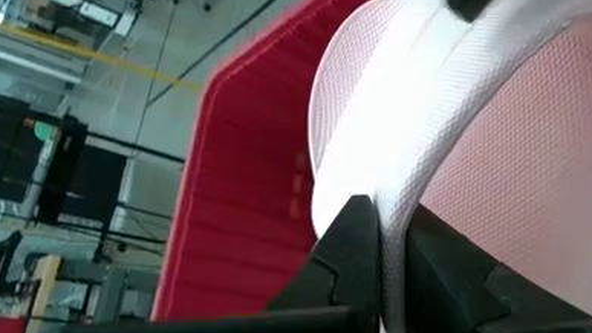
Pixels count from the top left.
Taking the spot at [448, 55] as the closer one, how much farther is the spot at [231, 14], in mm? 3858 millimetres
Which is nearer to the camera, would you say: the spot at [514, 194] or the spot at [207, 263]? the spot at [514, 194]
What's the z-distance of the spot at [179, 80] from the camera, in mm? 4567 millimetres
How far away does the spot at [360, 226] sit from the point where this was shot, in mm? 88 millimetres
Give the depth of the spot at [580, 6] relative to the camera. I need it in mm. 90 millimetres
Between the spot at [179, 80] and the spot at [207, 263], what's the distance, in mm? 4212 millimetres
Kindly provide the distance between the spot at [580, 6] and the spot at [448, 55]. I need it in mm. 27 millimetres
